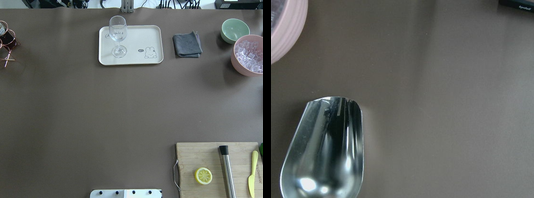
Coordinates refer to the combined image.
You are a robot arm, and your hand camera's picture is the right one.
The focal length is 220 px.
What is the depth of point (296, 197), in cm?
25.9
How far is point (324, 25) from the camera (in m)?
0.292
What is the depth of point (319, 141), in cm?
27.1
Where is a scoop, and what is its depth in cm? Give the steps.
Pixel: (323, 158)
Opposite edges: (288, 150), (363, 175)
Span in pixels = sqrt((363 - 288)^2 + (175 - 150)^2) = 79 px
Real span ≈ 9.5 cm
Depth = focal length * real span / span in pixels = 220 * 9.5 / 79 = 26.5 cm
